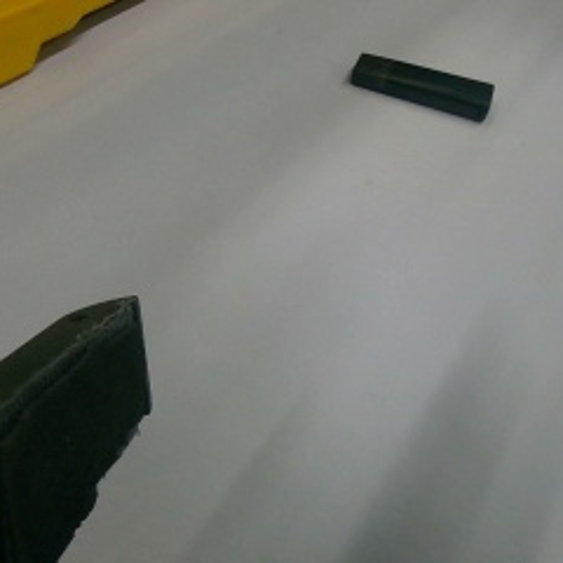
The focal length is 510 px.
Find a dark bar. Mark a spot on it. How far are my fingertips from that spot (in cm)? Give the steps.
Where the fingertips would meet: pixel (395, 310), depth ≈ 11.2 cm
Dark bar: pixel (453, 95), depth ≈ 21.4 cm
Forward = object depth - fingertip depth = 21.4 - 11.2 = 10.2 cm
Right of the fingertips ≈ 3.4 cm
Down from the fingertips ≈ -8.5 cm
Straight-line distance = √(forward² + right² + down²) = √(10.2² + 3.4² + (-8.5)²) = 13.7 cm
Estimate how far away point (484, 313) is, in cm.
16.2
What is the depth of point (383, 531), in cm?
12.2
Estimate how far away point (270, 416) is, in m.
0.14
